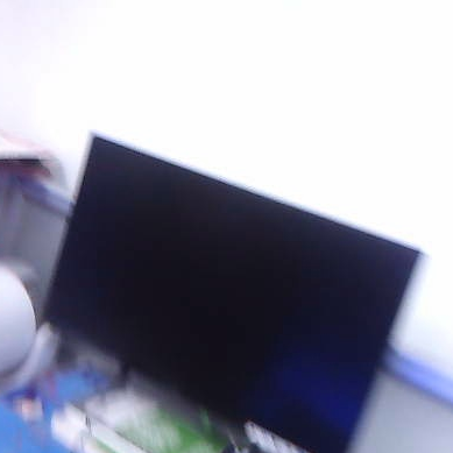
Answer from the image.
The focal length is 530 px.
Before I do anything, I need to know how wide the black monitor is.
29.8 cm

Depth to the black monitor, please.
69.7 cm

